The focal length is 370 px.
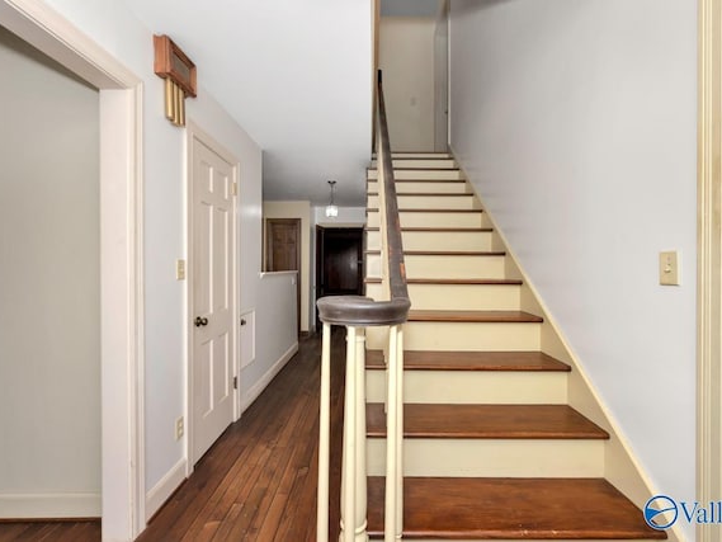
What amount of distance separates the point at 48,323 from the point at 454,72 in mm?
4271

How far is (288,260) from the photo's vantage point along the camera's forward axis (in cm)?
639

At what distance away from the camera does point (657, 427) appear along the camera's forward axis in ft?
3.72

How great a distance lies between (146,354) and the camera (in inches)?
69.0

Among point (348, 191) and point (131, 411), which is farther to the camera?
point (348, 191)

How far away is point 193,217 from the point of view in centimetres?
220

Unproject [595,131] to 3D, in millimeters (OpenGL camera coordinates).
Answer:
(936, 556, -1443)

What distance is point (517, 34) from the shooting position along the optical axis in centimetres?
222

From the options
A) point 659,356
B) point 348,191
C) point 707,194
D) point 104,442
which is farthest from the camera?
point 348,191

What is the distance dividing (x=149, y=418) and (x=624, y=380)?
2.02 meters

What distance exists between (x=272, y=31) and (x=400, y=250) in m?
1.27

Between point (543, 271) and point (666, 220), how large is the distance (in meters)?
0.83

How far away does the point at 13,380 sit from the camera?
1848mm

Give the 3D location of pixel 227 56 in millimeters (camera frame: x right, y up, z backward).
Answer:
(-706, 1142, -1976)

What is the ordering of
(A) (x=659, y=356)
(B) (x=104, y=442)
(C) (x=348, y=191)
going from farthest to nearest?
1. (C) (x=348, y=191)
2. (B) (x=104, y=442)
3. (A) (x=659, y=356)

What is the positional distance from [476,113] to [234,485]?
324cm

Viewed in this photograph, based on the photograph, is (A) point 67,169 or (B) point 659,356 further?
(A) point 67,169

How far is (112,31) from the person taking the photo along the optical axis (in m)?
1.52

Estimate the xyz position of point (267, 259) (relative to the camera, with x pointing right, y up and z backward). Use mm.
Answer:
(-1597, 196, -6332)

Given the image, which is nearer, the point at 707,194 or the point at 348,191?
the point at 707,194

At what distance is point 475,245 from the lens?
2692 mm

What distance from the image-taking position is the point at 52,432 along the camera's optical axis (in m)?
1.85

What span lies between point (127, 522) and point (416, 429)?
4.39ft
